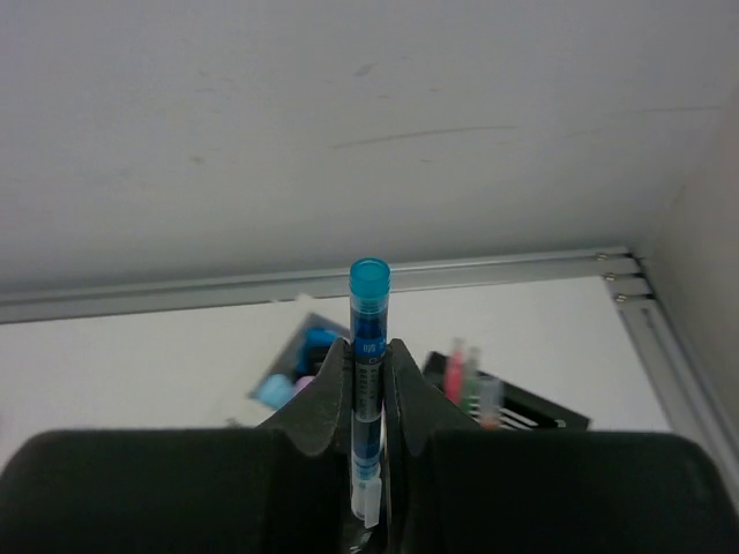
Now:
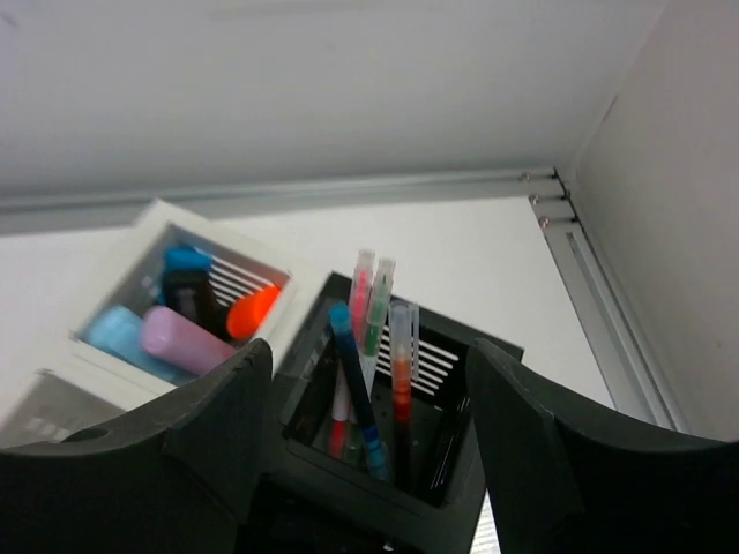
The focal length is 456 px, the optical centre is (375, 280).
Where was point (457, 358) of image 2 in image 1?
[537, 424]
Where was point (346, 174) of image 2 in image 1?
[436, 257]
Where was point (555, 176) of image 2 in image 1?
[630, 255]
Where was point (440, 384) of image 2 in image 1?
hidden
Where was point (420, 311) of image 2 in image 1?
[503, 384]
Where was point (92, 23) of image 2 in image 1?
[251, 159]
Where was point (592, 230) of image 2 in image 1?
[669, 305]
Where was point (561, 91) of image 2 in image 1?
[630, 183]
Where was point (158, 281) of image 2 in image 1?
[301, 355]
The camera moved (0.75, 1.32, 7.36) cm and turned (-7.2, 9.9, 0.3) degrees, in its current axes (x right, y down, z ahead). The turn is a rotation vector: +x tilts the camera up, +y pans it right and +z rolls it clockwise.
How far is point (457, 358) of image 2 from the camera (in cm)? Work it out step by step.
Match in image 1: (537, 424)
Lens distortion: small
With the camera's turn undone = (537, 424) rotated by (7.2, -9.9, -0.3) degrees = (450, 358)
Disparity in x = 450 - 457 = -7 px, too small to triangulate
Depth by eye ≈ 23.9 cm
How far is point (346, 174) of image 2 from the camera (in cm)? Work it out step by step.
Match in image 1: (436, 257)
Lens distortion: small
With the camera's turn undone = (436, 257) rotated by (7.2, -9.9, -0.3) degrees = (357, 199)
Disparity in y = 199 - 174 = 25 px
Pixels from centre = 199 - 280 = -81 px
Depth = (focal length * move down - pixels from centre * move ahead) / disparity = (456 * 1.32 - (-81) * 7.36) / 25 = (601.92 - (-596.16)) / 25 = 1198.08 / 25 = 47.9 cm
